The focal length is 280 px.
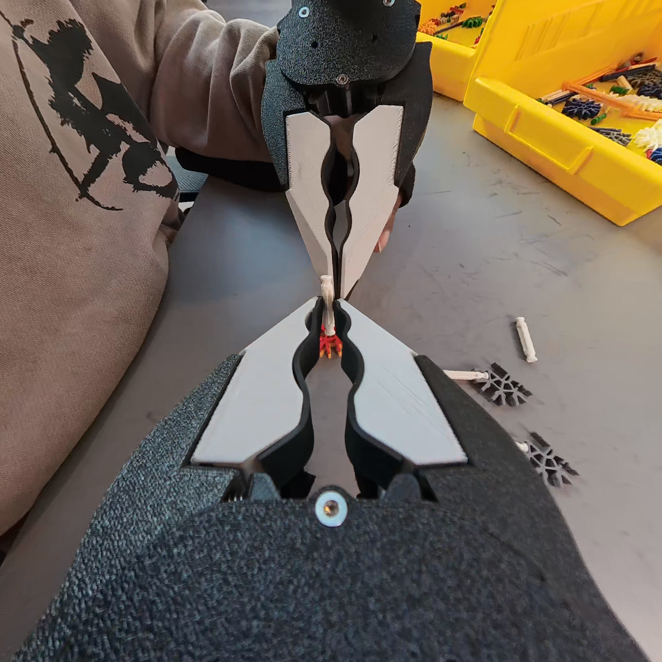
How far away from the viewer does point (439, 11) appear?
458mm

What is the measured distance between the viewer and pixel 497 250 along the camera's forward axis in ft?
0.78

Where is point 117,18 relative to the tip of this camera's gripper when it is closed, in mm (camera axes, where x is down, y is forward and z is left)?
(-238, 72, 173)

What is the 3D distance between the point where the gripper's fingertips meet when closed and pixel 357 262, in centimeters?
2.6

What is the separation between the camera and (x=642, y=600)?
0.13 m

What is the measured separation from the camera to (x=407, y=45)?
0.454ft

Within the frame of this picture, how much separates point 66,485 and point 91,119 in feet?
0.81

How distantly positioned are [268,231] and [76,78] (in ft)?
0.51

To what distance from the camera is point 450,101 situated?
0.35m

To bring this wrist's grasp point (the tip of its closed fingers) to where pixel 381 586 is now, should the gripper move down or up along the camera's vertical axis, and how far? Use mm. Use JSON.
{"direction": "down", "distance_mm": 54}

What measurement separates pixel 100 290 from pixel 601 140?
389 millimetres

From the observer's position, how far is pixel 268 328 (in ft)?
0.70

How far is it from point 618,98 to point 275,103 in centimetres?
41.6

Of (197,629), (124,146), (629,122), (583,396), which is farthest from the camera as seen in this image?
(629,122)

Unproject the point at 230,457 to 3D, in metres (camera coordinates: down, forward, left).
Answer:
(0.029, 0.064, 0.023)

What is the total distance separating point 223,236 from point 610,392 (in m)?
0.32

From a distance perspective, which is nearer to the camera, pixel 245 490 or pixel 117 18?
pixel 245 490

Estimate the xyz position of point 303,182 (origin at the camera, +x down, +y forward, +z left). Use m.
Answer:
(-0.080, 0.150, 0.015)

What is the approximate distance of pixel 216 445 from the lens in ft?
0.22

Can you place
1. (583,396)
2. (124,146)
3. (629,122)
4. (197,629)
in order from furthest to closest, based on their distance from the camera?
(629,122) > (124,146) > (583,396) > (197,629)

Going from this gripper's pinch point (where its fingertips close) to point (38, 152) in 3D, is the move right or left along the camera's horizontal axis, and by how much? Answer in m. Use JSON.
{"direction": "left", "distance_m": 0.172}

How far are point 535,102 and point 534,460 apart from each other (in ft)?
0.98

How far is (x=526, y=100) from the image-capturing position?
0.25 m

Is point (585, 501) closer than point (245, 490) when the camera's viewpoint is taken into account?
No

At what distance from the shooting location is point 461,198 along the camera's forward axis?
26.9cm

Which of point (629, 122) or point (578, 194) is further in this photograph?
point (629, 122)

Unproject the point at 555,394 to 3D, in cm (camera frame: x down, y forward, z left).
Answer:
(4.1, 18.1, -14.6)
